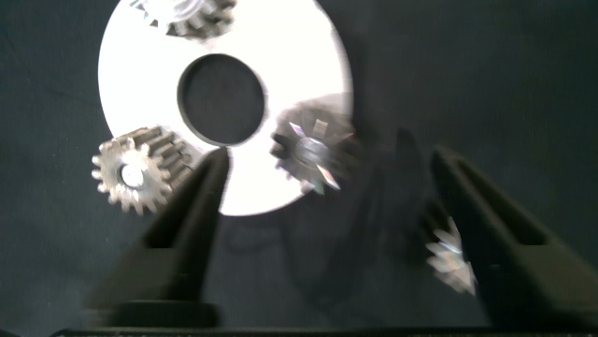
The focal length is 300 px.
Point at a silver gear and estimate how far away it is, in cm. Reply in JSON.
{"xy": [140, 162], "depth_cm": 14.4}
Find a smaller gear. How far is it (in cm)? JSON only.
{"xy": [312, 134], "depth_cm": 14.6}
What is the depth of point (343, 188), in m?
0.184
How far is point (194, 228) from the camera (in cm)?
8.3
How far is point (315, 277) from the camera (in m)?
0.206
